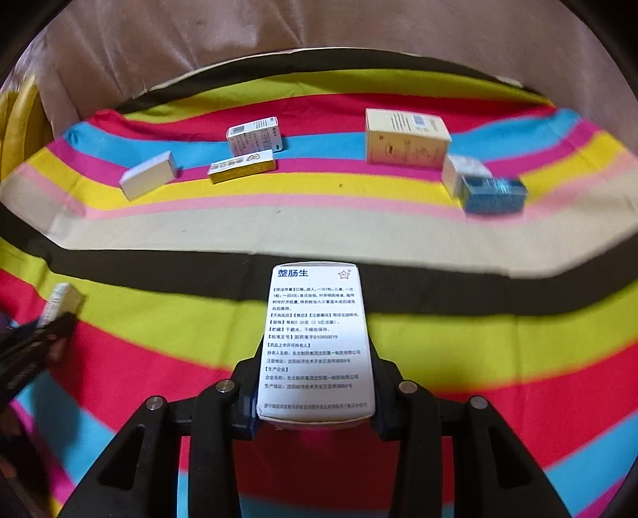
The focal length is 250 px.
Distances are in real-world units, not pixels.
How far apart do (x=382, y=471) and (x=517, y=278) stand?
169mm

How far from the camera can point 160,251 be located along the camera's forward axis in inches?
7.56

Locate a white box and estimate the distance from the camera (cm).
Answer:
[315, 339], 8.8 cm

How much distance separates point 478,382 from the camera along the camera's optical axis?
0.11 m

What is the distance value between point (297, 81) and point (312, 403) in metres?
0.37

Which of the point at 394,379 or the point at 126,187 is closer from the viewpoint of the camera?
the point at 394,379

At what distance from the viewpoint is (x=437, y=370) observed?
11.5 cm

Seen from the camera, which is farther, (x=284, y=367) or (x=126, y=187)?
(x=126, y=187)

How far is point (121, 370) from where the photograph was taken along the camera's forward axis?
12.0 cm

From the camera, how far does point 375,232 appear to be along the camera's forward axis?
0.615 feet

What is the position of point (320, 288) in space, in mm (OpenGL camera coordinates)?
(2, -6, -103)

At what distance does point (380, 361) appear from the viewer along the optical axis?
0.09 meters

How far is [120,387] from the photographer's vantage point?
11.2cm

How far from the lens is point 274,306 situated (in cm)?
9.8

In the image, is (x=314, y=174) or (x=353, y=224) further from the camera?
(x=314, y=174)

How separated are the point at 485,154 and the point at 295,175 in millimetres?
249

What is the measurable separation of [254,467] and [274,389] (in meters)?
0.06

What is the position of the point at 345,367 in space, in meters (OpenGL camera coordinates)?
(0.011, -0.032, -0.081)
